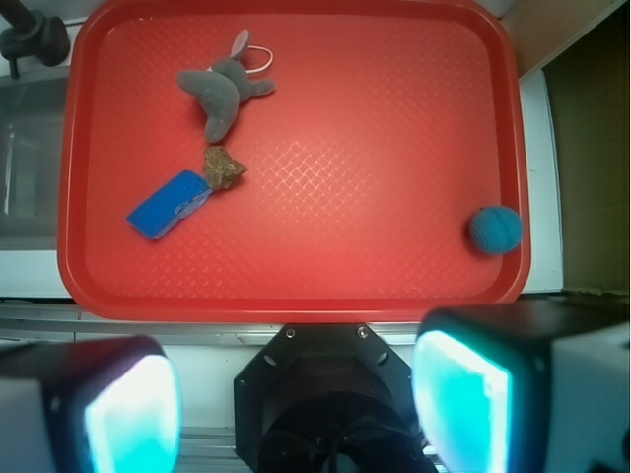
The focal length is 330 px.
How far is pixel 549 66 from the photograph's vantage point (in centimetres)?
29.5

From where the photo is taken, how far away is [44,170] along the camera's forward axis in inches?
11.00

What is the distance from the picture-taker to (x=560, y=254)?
0.954ft

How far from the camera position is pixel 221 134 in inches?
10.17

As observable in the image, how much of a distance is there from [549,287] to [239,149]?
310mm

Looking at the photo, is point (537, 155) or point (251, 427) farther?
point (537, 155)

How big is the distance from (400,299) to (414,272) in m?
0.026

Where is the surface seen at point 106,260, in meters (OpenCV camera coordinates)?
(-0.165, 0.017, 0.272)

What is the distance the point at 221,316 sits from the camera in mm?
258

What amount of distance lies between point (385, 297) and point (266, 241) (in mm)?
111

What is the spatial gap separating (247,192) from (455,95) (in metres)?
0.208

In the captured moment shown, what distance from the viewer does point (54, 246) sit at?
0.276 m

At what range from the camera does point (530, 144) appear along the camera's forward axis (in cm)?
29.5

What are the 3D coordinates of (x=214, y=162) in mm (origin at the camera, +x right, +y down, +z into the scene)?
(-66, -61, 250)

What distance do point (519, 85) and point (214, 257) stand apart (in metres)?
0.322

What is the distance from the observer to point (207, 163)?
0.250 metres

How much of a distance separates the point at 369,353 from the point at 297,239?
108 mm

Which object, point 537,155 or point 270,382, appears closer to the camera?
point 270,382

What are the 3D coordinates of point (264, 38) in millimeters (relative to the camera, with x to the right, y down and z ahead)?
(-32, -184, 287)

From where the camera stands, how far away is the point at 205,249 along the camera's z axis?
275 mm
